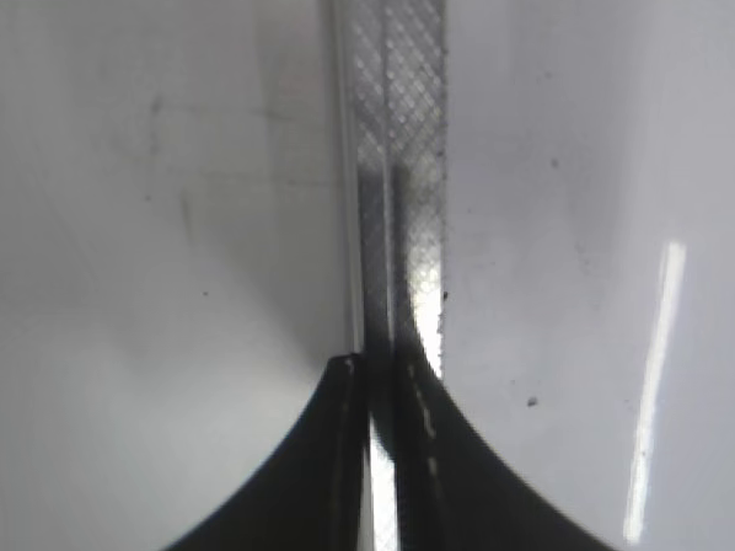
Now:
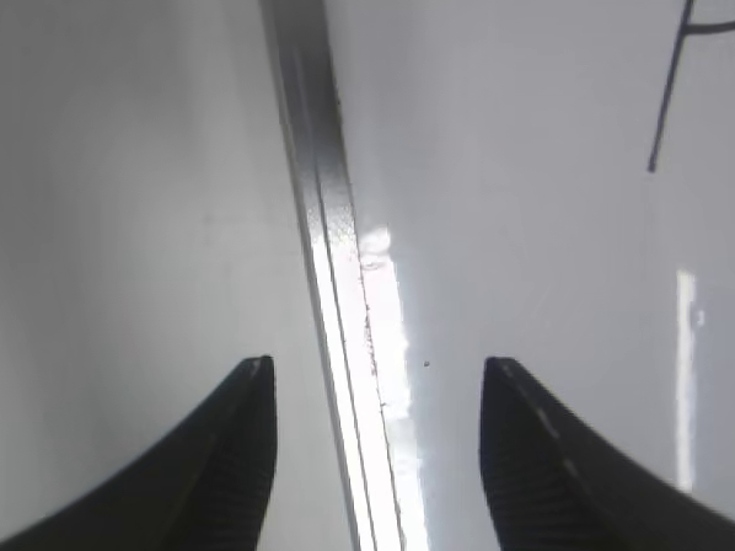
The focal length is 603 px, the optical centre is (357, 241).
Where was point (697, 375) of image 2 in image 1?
out of view
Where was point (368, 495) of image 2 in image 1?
out of view
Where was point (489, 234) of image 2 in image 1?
[683, 176]
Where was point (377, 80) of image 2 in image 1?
out of view
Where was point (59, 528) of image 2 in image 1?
on the gripper
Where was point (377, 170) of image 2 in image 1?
[500, 28]
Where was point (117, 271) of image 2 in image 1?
out of view
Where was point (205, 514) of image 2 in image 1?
on the gripper
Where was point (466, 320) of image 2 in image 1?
[610, 327]
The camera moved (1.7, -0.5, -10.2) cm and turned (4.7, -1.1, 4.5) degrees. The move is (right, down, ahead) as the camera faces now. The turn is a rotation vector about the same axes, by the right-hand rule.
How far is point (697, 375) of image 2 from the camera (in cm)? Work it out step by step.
Same point in image 1: out of view, so can't triangulate
Depth ≈ 25.2 cm
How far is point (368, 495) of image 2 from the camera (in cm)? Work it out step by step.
Same point in image 1: out of view, so can't triangulate
Depth ≈ 24.7 cm
